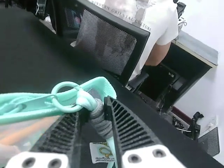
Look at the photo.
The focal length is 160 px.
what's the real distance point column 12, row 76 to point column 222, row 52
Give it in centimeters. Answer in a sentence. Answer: Point column 12, row 76 and point column 222, row 52 are 135.5cm apart.
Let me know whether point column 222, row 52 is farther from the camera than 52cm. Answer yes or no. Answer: yes
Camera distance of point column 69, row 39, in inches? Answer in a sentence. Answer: The estimated depth of point column 69, row 39 from the camera is 25.9in.
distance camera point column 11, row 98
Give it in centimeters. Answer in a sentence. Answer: The z-distance from the camera to point column 11, row 98 is 11.0cm.
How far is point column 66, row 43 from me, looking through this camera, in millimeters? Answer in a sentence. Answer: Point column 66, row 43 lies at roughly 560mm from the camera.
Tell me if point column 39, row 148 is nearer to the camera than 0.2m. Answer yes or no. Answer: yes
